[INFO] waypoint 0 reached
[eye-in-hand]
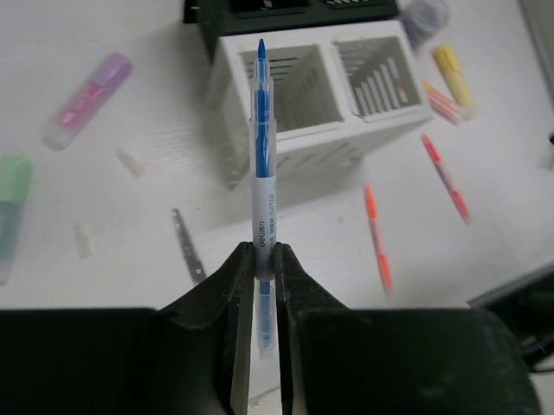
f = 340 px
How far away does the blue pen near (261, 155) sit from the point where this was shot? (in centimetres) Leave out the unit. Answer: 12.6
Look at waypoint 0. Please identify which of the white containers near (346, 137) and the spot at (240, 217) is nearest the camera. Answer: white containers near (346, 137)
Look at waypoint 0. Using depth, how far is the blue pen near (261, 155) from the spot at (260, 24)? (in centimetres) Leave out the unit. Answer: 21.3
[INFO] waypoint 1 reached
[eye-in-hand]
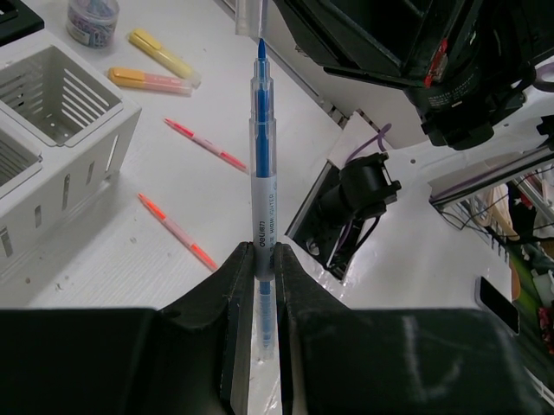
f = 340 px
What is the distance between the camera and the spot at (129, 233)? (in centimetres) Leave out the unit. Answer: 40.4
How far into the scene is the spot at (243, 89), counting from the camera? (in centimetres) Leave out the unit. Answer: 60.3
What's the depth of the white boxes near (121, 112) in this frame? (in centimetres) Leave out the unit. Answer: 31.3
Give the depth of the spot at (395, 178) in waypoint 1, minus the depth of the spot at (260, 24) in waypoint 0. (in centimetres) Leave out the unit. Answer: 18.2
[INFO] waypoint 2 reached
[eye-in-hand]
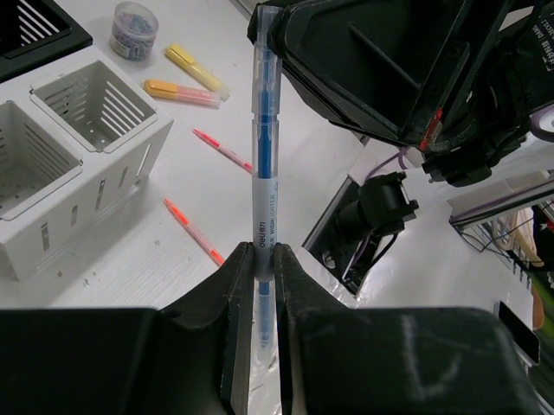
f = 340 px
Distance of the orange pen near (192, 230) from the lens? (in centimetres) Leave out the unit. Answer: 45.3
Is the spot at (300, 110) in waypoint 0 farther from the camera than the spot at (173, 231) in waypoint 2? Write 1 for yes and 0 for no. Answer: 0
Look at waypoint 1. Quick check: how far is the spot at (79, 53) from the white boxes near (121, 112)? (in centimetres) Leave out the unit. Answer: 22.4
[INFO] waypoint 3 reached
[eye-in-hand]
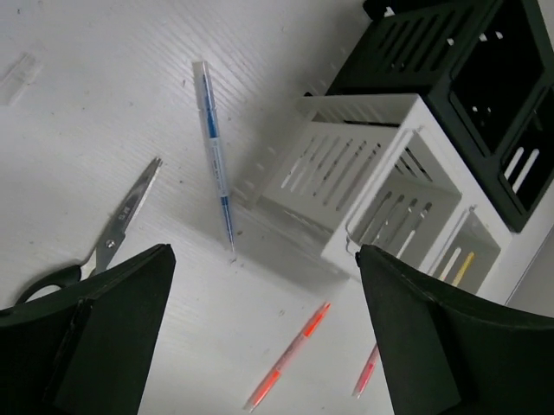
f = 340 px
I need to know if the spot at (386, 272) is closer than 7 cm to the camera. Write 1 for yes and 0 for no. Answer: 0
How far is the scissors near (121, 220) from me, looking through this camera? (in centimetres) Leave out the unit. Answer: 25.0
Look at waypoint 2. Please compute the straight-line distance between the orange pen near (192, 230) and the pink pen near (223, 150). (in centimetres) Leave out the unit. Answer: 14.4
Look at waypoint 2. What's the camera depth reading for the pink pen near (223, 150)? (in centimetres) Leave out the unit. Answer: 52.6
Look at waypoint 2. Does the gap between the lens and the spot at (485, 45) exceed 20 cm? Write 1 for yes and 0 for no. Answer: 0
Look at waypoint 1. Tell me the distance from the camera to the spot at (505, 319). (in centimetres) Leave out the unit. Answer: 76.9
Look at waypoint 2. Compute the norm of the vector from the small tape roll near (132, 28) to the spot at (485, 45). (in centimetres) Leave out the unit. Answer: 46.7
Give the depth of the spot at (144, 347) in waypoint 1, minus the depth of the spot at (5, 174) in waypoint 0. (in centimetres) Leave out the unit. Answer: -27.4
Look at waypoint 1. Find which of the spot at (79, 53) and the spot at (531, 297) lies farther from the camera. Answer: spot at (531, 297)
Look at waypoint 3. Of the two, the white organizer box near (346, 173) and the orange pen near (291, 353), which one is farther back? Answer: orange pen
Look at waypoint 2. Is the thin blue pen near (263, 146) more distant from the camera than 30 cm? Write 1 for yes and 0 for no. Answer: 0
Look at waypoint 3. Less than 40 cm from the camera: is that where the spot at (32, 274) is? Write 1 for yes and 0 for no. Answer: 1
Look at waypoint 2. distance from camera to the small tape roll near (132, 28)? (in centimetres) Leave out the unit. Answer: 46.6
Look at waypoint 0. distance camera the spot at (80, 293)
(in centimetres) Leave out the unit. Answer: 33.0
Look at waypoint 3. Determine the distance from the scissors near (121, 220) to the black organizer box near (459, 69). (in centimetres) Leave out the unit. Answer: 24.5
